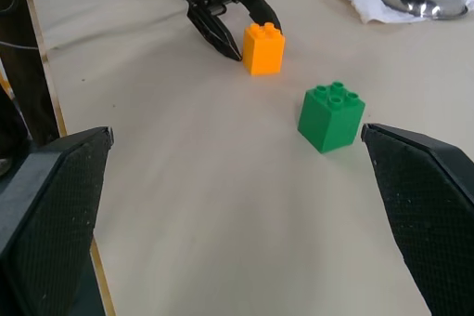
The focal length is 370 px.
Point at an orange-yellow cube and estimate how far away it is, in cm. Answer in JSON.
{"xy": [263, 41], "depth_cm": 34.7}
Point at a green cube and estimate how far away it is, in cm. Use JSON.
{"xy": [332, 112], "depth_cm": 25.9}
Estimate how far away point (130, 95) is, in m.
0.327
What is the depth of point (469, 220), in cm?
6.2
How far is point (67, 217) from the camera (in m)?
0.072
